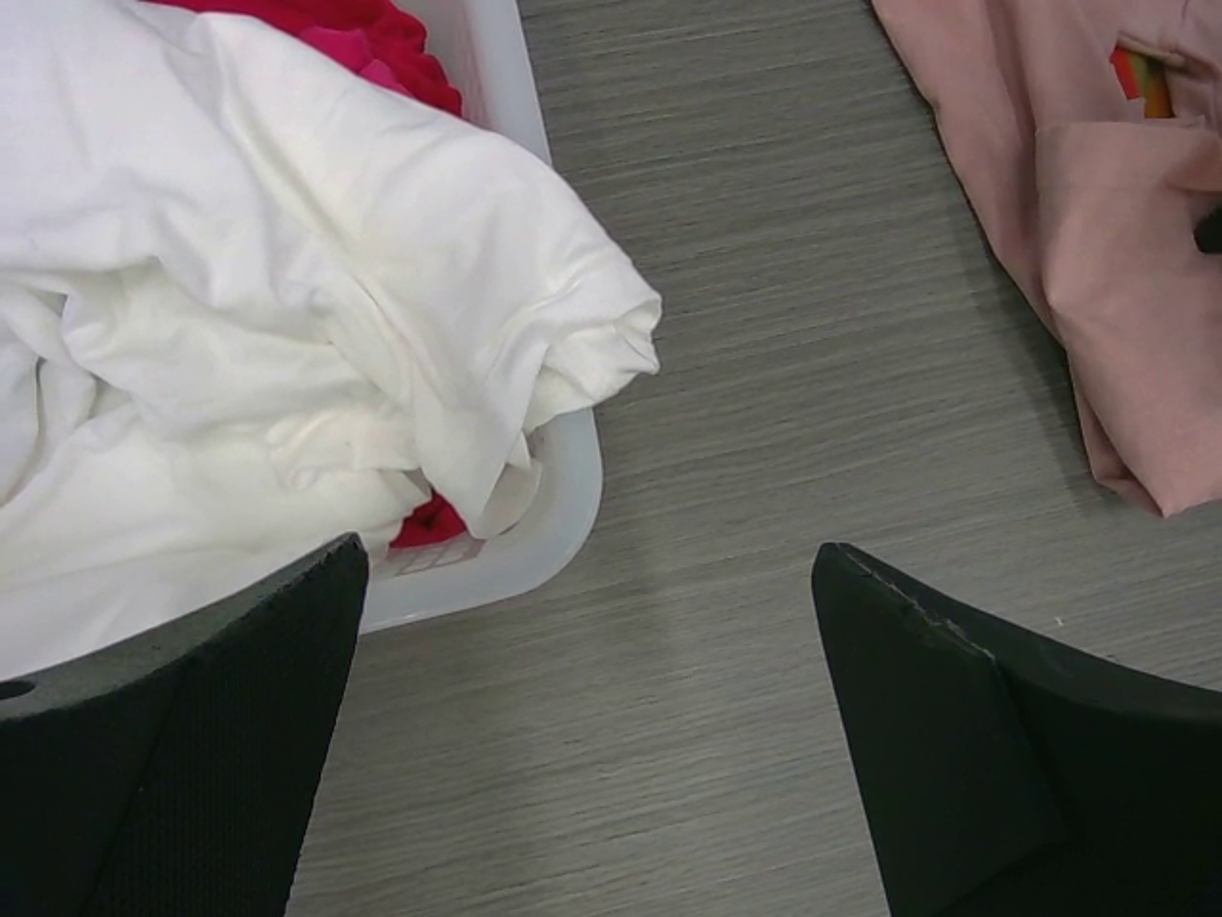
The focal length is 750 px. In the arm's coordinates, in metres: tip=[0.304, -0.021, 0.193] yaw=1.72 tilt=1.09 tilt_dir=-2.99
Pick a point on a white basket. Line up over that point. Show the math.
White basket: pixel (478, 39)
Where the gripper would land: (600, 592)
Error right in the picture ≈ -0.042 m
Error up in the picture ≈ 0.181 m
Picture right, in the arm's axes = (cos(yaw), sin(yaw)) = (cos(1.72), sin(1.72)) = (-0.149, 0.989)
Picture up, in the arm's axes = (-sin(yaw), cos(yaw)) = (-0.989, -0.149)
Move = error right · picture right + error up · picture up = -0.042 · (-0.149, 0.989) + 0.181 · (-0.989, -0.149) = (-0.173, -0.069) m
Goal = tip + move = (0.304, -0.021) + (-0.173, -0.069) = (0.131, -0.090) m
Distance to move = √((-0.173)² + (-0.069)²) = 0.186 m
Lined up before moving (within 0.02 m)? 0.186 ≥ 0.02, so no
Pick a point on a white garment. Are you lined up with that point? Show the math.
White garment: pixel (298, 295)
Where the gripper would land: (600, 592)
Error right in the picture ≈ -0.083 m
Error up in the picture ≈ 0.075 m
Picture right, in the arm's axes = (cos(yaw), sin(yaw)) = (cos(1.72), sin(1.72)) = (-0.149, 0.989)
Picture up, in the arm's axes = (-sin(yaw), cos(yaw)) = (-0.989, -0.149)
Move = error right · picture right + error up · picture up = -0.083 · (-0.149, 0.989) + 0.075 · (-0.989, -0.149) = (-0.062, -0.093) m
Goal = tip + move = (0.304, -0.021) + (-0.062, -0.093) = (0.242, -0.114) m
Distance to move = √((-0.062)² + (-0.093)²) = 0.112 m
Lined up (within 0.02 m)? 0.112 ≥ 0.02, so no
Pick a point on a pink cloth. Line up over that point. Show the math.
Pink cloth: pixel (1089, 191)
Where the gripper would land: (600, 592)
Error right in the picture ≈ 0.217 m
Error up in the picture ≈ 0.173 m
Picture right, in the arm's axes = (cos(yaw), sin(yaw)) = (cos(1.72), sin(1.72)) = (-0.149, 0.989)
Picture up, in the arm's axes = (-sin(yaw), cos(yaw)) = (-0.989, -0.149)
Move = error right · picture right + error up · picture up = 0.217 · (-0.149, 0.989) + 0.173 · (-0.989, -0.149) = (-0.203, 0.189) m
Goal = tip + move = (0.304, -0.021) + (-0.203, 0.189) = (0.101, 0.168) m
Distance to move = √((-0.203)² + 0.189²) = 0.277 m
Lined up before moving (within 0.02 m)? 0.277 ≥ 0.02, so no
